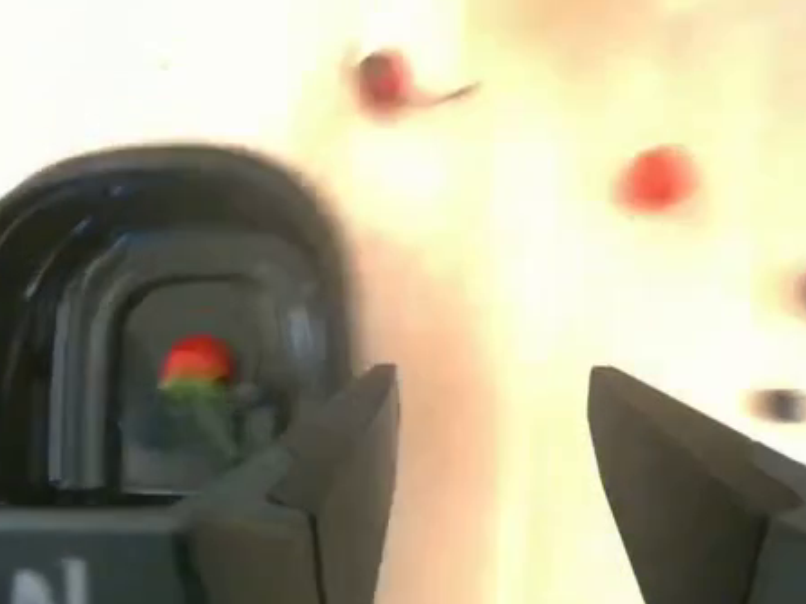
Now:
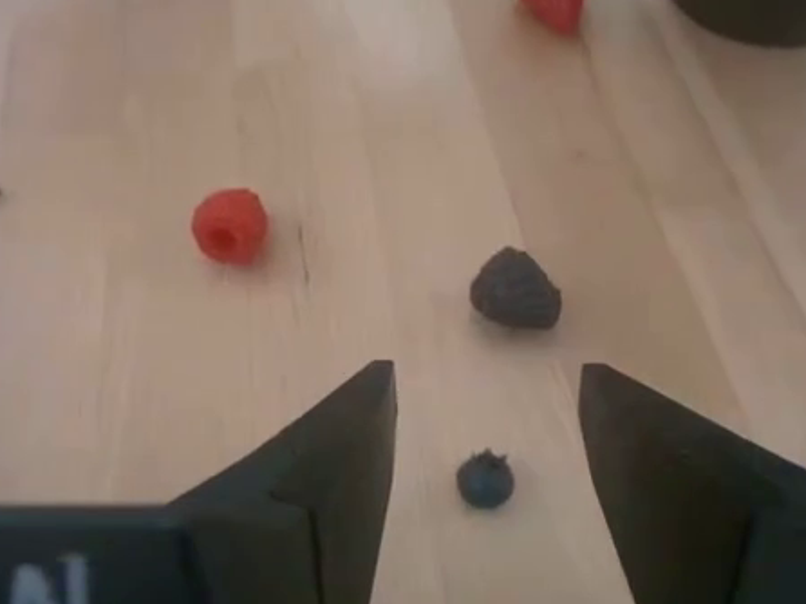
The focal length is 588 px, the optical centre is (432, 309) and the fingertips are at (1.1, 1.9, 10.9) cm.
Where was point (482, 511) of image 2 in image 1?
[789, 423]
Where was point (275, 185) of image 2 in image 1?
[690, 141]
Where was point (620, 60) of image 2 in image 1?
out of view
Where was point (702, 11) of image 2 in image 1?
out of view
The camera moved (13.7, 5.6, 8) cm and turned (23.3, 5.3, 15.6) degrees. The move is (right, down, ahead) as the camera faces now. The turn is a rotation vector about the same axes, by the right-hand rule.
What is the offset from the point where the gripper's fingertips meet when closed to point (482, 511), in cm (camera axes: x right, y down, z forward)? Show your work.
In image 1: (789, 423)
Lens distortion: small
Without the rotation = (789, 423) rotated by (-23.3, -5.3, -15.6) degrees = (813, 579)
Disparity in x = 813 - 482 = 331 px
Pixels from centre = 813 - 432 = 381 px
Depth = (focal length · move right - pixels from centre · move ahead) / disparity = (588 · 13.7 - 381 · 8) / 331 = (8055.6 - 3048) / 331 = 5007.6 / 331 = 15.1 cm
Right of the camera = (x - centre x) · depth / focal length = (482 - 432) · 15.1 / 588 = 1.3 cm
Down from the camera = (y - centre y) · depth / focal length = (511 - 309) · 15.1 / 588 = 5.2 cm
Offset = (right, down, depth) - fingertips = (1.3, 5.2, 15.1) - (1.1, 1.9, 10.9) = (0.2, 3.3, 4.2) cm
Between the fingers? no
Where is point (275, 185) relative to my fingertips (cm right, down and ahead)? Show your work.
In image 1: (690, 141)
Lens distortion: small
Without the rotation = (690, 141) rotated by (-23.3, -5.3, -15.6) degrees = (598, 333)
Disparity in x = 598 - 275 = 323 px
Pixels from centre = 598 - 432 = 166 px
Depth = (focal length · move right - pixels from centre · move ahead) / disparity = (588 · 13.7 - 166 · 8) / 323 = (8055.6 - 1328) / 323 = 6727.6 / 323 = 20.8 cm
Right of the camera = (x - centre x) · depth / focal length = (275 - 432) · 20.8 / 588 = -5.6 cm
Down from the camera = (y - centre y) · depth / focal length = (185 - 309) · 20.8 / 588 = -4.4 cm
Offset = (right, down, depth) - fingertips = (-5.6, -4.4, 20.8) - (1.1, 1.9, 10.9) = (-6.7, -6.3, 9.9) cm
Between the fingers? no
